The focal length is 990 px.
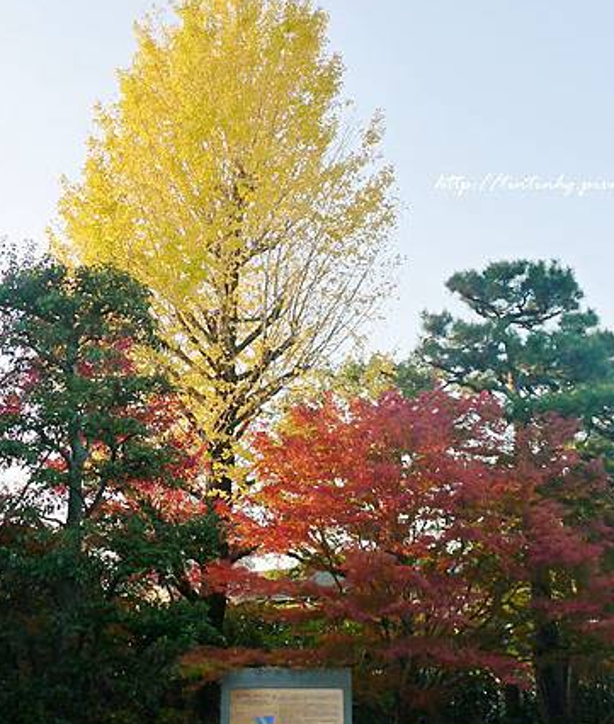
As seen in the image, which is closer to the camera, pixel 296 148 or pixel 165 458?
pixel 165 458

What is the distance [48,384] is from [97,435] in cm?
82

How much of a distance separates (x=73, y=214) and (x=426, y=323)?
257 inches

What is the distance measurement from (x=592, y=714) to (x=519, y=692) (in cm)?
242

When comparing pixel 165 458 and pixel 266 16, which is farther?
pixel 266 16

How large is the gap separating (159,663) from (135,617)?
1.87ft

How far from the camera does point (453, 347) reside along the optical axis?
17.2 metres

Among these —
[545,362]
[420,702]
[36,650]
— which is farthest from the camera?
[545,362]

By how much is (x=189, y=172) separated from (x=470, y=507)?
20.0 ft

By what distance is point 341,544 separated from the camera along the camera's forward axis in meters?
12.9

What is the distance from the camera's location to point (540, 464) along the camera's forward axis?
14.0 metres

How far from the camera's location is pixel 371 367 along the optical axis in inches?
570

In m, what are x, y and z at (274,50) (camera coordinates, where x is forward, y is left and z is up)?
(14.95, 0.49, 4.76)

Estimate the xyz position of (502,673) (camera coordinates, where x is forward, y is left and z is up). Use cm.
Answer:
(1222, -238, -379)

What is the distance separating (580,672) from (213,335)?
736cm

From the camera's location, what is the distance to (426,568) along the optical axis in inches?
495

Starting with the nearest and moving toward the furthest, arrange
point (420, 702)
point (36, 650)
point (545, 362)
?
point (36, 650) < point (420, 702) < point (545, 362)

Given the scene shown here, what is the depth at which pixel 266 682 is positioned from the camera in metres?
12.3

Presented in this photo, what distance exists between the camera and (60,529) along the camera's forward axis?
1119 centimetres

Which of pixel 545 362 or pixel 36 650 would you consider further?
pixel 545 362

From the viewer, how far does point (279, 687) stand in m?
12.3

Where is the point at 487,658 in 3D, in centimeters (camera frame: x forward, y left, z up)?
(1195, -214, -353)

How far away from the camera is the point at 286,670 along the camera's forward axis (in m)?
12.3
